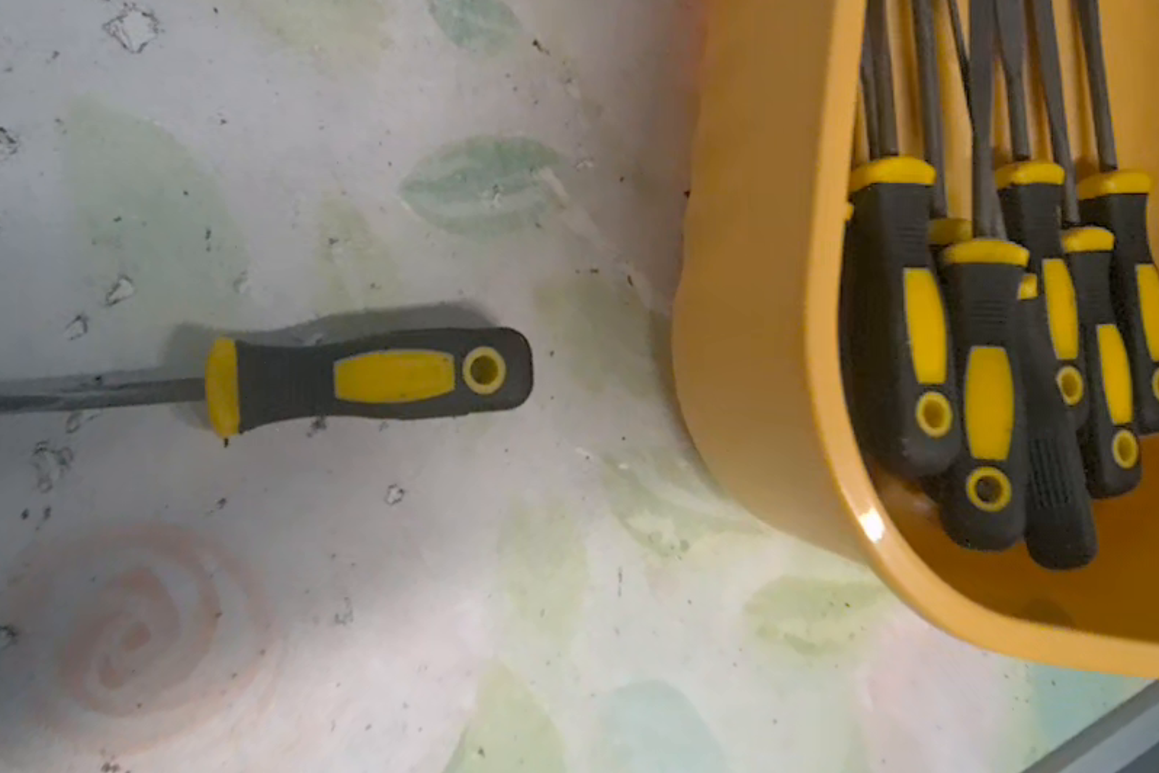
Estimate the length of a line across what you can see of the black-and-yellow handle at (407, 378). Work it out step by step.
Physical size ~ 5.9 cm
Edge pixels: (207, 388), (531, 372)
Size in the image = sqrt((531 - 207)**2 + (388 - 372)**2) = 324 px
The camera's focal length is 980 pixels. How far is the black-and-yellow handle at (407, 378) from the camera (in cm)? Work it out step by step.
Depth = focal length * physical size / size in the image = 980 * 5.9 / 324 = 17.8 cm
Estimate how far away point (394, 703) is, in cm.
18.7
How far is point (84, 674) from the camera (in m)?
0.170
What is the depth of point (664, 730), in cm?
20.5
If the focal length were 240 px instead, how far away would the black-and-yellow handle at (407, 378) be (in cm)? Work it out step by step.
Depth = focal length * physical size / size in the image = 240 * 5.9 / 324 = 4.4 cm
